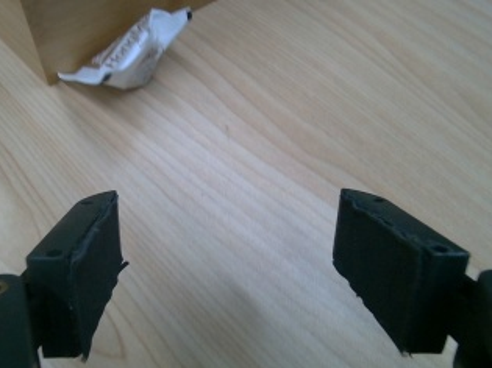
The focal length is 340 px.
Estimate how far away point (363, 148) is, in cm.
17.4
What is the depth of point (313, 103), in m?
0.184
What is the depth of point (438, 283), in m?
0.066
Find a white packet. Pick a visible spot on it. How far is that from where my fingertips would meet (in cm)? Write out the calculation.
Where the fingertips would meet: at (226, 206), depth ≈ 11.2 cm
White packet: at (122, 66), depth ≈ 14.6 cm
Forward = object depth - fingertip depth = 14.6 - 11.2 = 3.4 cm
Right of the fingertips ≈ -4.2 cm
Down from the fingertips ≈ -5.9 cm
Straight-line distance = √(forward² + right² + down²) = √(3.4² + (-4.2)² + (-5.9)²) = 8.0 cm
